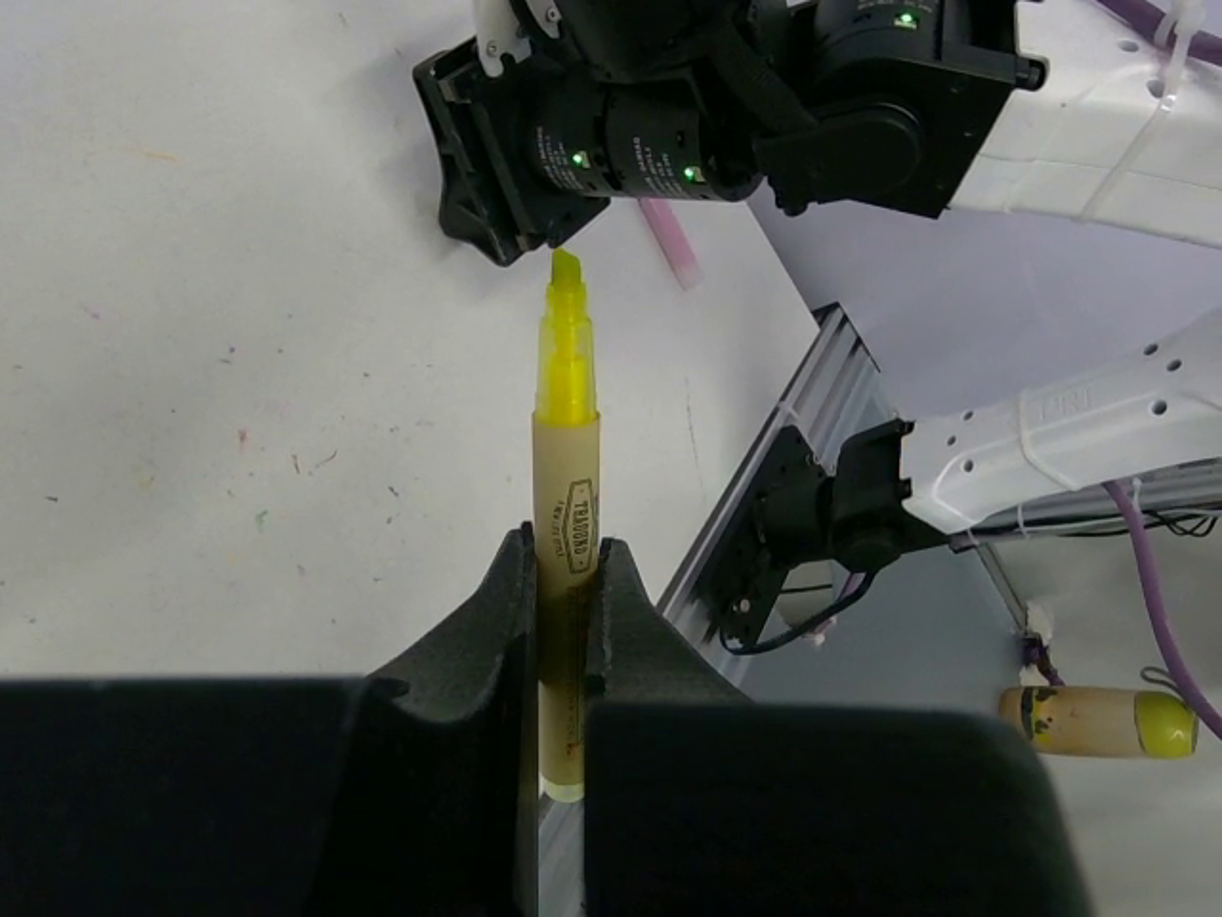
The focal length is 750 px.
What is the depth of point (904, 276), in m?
0.718
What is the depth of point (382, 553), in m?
0.383
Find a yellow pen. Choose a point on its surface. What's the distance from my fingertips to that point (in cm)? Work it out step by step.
Where the fingertips would meet: at (578, 552), depth ≈ 14.9 cm
Yellow pen: at (566, 409), depth ≈ 11.2 cm
Forward = object depth - fingertip depth = 11.2 - 14.9 = -3.7 cm
Right of the fingertips ≈ 0.0 cm
Down from the fingertips ≈ -2.6 cm
Total distance = √(forward² + right² + down²) = √((-3.7)² + 0.0² + (-2.6)²) = 4.5 cm
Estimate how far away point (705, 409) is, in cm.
58.9
